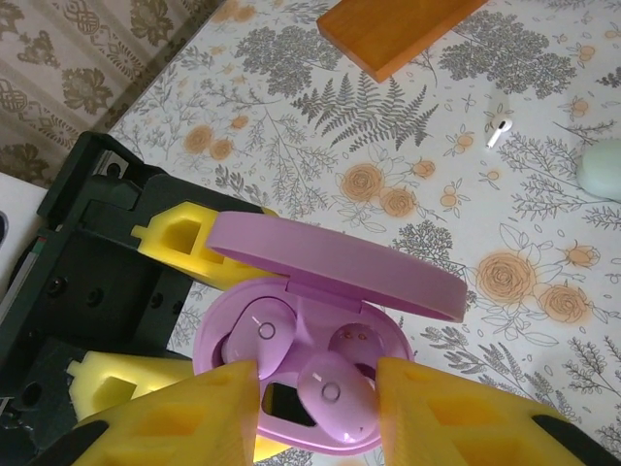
**For a person standing where the camera is and facing the same way, which hand, right or left, is farther from the small white stem earbud at (500, 131)?
A: left
B: right**
A

**In a 180-degree rotated copy of this photo, is the gripper to the right of the small white stem earbud at (500, 131)?
A: yes
B: no**
A

